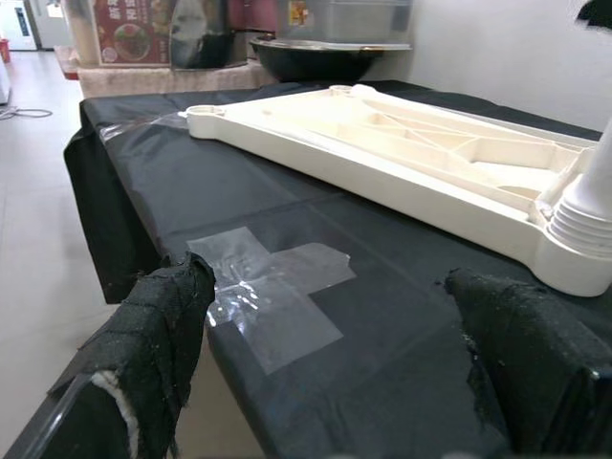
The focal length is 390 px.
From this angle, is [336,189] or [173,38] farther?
[173,38]

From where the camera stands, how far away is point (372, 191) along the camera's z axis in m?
0.396

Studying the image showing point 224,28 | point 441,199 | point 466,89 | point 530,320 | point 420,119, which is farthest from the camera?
point 224,28

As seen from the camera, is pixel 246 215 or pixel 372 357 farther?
pixel 246 215

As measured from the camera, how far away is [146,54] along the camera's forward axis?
3.297ft

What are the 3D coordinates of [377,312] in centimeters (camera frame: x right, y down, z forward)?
(4.8, 6.0, 26.9)

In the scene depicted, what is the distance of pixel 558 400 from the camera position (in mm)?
63

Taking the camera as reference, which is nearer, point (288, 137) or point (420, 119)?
point (288, 137)

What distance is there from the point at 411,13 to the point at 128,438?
108.9 cm

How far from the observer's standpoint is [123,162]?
468 millimetres

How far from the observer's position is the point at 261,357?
0.755ft

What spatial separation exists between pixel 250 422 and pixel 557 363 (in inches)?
6.75

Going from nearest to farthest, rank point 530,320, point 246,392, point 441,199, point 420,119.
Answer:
point 530,320 < point 246,392 < point 441,199 < point 420,119

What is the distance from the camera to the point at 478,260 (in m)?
0.333

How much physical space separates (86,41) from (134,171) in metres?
0.734

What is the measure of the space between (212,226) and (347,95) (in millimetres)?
461

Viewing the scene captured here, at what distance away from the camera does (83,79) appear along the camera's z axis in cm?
94.3

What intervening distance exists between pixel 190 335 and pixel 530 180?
0.485 meters

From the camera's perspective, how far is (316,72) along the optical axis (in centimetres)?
91.7

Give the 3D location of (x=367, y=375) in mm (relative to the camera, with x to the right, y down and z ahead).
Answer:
(34, 86, 221)

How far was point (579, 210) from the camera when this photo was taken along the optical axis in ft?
0.918

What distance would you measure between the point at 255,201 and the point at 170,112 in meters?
0.354

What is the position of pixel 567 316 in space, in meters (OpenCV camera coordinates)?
(0.048, 0.017, 0.071)
